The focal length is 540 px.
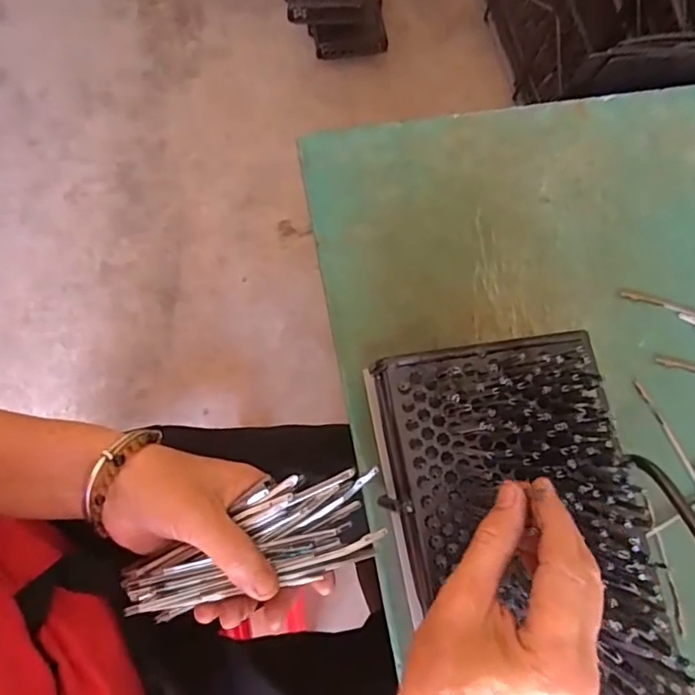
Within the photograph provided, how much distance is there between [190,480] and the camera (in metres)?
0.31

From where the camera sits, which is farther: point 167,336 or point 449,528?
point 167,336

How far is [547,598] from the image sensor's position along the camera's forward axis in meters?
0.23

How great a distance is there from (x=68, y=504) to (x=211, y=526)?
3.85 inches

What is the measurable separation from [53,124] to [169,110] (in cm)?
24.5

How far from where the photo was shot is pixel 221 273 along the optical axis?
1.08 meters

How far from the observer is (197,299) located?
1.06m

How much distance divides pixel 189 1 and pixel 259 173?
50.2 centimetres

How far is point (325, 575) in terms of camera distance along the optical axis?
0.31m

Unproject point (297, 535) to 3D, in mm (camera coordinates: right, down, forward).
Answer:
(-29, 108, 312)

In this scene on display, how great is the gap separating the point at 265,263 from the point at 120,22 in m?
0.66

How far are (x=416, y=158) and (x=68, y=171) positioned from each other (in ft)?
3.16

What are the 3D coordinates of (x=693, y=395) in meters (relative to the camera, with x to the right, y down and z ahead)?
(0.289, 0.040, 0.454)

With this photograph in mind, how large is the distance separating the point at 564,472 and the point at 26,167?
4.080 feet

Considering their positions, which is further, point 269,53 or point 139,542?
point 269,53

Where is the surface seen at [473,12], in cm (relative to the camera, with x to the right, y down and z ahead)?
(29.6, -78.6, 127.4)

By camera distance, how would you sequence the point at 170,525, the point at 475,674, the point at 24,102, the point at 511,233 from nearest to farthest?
the point at 475,674
the point at 170,525
the point at 511,233
the point at 24,102

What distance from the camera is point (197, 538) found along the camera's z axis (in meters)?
0.29

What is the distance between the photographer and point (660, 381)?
17.81 inches

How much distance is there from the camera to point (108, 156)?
1145 mm

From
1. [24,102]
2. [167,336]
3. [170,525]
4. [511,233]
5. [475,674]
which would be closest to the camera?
[475,674]

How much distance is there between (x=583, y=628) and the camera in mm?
224

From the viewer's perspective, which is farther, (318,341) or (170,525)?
(318,341)
